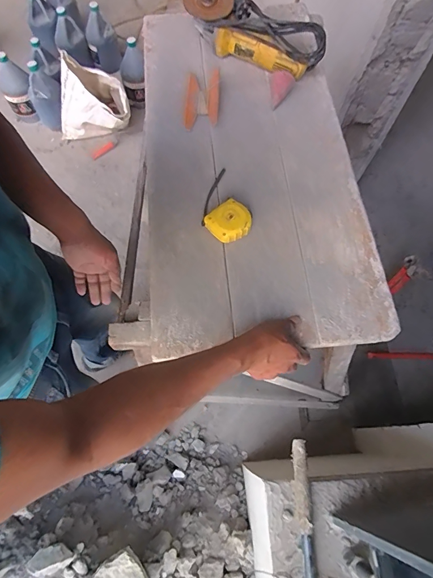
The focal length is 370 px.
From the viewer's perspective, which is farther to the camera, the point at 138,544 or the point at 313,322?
the point at 138,544

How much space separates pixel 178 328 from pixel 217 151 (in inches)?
13.94

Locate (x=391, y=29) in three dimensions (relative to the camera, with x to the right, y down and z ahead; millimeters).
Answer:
(470, -698, 988)

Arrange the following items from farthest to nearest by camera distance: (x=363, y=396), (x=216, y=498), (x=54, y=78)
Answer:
(x=54, y=78)
(x=363, y=396)
(x=216, y=498)

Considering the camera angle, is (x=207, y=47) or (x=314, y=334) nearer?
(x=314, y=334)

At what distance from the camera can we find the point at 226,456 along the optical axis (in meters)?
1.24

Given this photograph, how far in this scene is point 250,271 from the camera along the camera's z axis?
0.61 metres

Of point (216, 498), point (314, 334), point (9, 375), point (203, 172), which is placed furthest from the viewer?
point (216, 498)

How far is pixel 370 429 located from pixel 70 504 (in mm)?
953

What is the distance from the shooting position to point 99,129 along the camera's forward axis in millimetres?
1669

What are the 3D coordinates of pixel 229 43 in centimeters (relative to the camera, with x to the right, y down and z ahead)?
(2.6, -51.0, 75.6)

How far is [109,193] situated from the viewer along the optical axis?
1.61 meters

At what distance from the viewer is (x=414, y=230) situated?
5.296 ft

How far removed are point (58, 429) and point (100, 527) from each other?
941 mm

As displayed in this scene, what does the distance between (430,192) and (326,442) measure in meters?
1.16

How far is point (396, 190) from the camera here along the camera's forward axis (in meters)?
1.71

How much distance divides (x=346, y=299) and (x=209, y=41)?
0.62 metres

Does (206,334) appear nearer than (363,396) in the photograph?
Yes

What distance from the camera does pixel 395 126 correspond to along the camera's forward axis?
5.814 feet

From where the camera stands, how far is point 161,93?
0.76m

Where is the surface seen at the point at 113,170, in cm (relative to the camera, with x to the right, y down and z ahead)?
(-47.2, -54.3, 165.6)

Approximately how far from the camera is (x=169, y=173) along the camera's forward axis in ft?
2.28

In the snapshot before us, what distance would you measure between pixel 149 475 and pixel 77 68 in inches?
59.92
